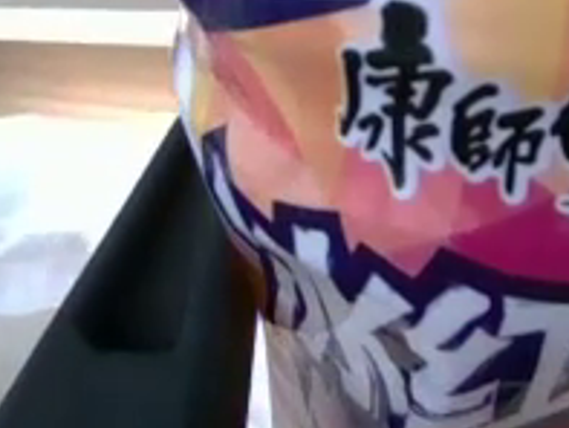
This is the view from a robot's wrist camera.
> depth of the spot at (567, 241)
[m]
0.071 m
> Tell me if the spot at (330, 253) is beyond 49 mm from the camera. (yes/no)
yes
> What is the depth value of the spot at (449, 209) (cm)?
7.0 cm
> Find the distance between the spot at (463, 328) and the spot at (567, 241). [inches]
0.5 in
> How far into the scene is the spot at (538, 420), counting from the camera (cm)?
8.5 cm
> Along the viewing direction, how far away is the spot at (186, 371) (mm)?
81 mm
